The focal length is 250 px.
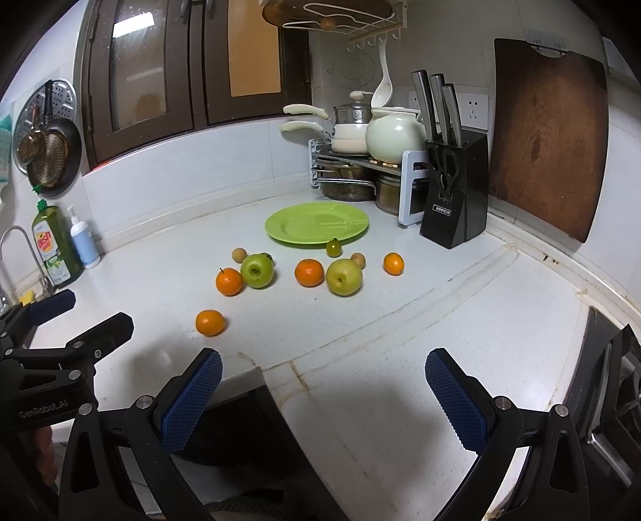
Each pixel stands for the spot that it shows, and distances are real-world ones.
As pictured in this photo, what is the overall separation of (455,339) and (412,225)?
1.053 ft

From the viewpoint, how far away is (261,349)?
0.273m

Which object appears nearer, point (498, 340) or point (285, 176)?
point (498, 340)

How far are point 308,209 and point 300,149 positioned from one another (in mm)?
275

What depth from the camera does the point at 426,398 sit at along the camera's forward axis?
209 millimetres

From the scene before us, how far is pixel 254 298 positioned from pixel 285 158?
545 millimetres

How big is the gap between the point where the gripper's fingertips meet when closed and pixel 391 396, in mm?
136

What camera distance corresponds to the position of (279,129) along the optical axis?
0.654 meters

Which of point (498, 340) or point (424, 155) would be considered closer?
point (498, 340)

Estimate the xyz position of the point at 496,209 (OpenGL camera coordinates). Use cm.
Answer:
(41.8, 16.0, -47.5)

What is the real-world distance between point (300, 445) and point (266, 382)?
7.8cm

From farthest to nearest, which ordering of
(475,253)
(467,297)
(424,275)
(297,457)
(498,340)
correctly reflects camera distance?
(475,253) → (424,275) → (467,297) → (498,340) → (297,457)

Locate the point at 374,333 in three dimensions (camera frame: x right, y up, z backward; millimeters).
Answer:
(61, -69, -285)

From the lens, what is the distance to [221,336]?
0.943ft

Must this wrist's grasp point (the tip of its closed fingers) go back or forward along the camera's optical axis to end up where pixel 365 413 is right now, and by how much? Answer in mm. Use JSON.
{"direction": "forward", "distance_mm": 74}

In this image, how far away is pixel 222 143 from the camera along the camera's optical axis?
59.5cm

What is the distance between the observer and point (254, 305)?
335 millimetres

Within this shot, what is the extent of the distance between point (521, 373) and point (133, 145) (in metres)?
0.989

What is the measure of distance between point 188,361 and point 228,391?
6.4 cm

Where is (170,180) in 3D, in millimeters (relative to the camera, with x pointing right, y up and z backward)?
(-435, 271, -568)

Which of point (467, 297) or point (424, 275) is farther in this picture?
point (424, 275)

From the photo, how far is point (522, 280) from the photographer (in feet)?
1.140

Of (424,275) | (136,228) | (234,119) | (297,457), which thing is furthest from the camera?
(234,119)

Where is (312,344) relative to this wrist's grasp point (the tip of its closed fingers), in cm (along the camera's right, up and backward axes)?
(-1.4, -4.2, -14.8)

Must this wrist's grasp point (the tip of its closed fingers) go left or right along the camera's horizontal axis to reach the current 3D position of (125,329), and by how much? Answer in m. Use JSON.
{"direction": "left", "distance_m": 0.124}

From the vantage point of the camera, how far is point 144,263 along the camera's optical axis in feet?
1.488

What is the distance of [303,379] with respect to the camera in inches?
9.39
